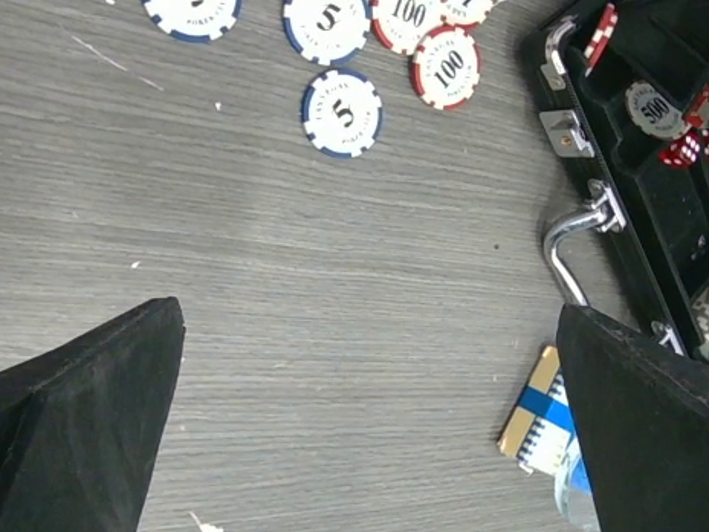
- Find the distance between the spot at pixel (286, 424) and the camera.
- 31.4 centimetres
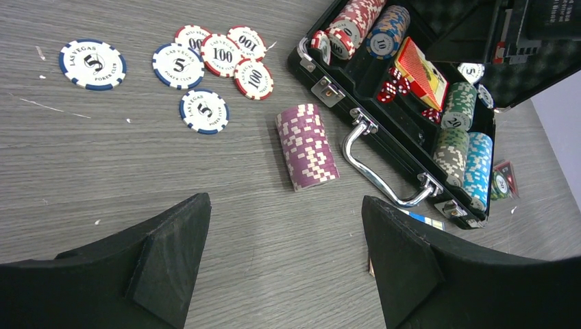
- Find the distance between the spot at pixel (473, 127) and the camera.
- 44.1 centimetres
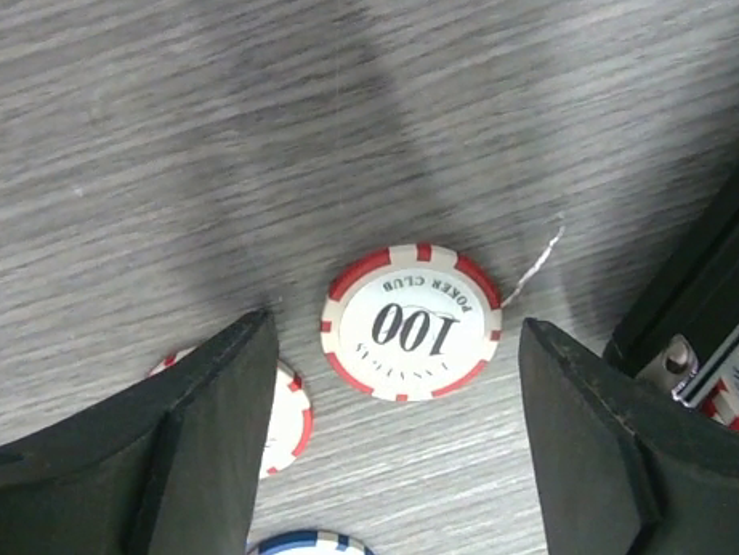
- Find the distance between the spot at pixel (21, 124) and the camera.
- 12.8 centimetres
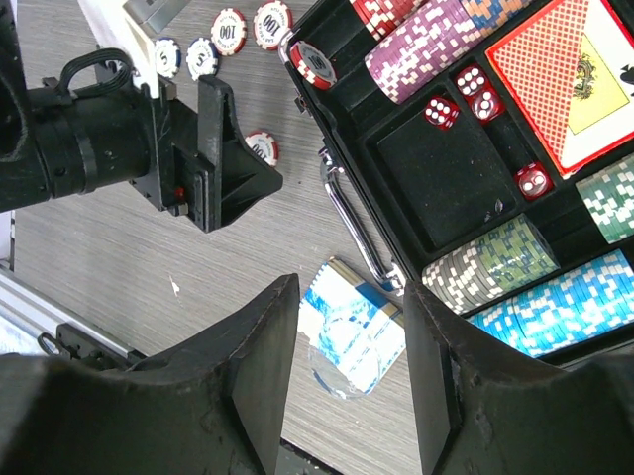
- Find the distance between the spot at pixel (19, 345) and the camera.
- 66.7 centimetres
